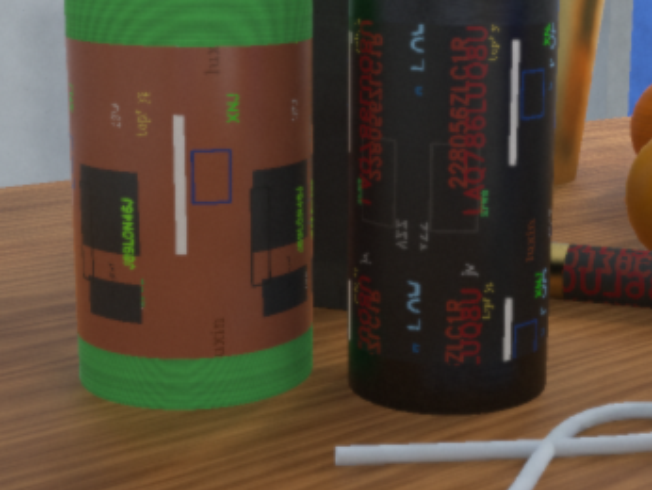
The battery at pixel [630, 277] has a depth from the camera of 0.47 m.
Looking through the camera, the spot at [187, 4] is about 0.36 m away.
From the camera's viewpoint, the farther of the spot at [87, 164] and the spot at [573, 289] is the spot at [573, 289].
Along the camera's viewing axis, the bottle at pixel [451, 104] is 0.35 m out.
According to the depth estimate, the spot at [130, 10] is 0.36 m from the camera.
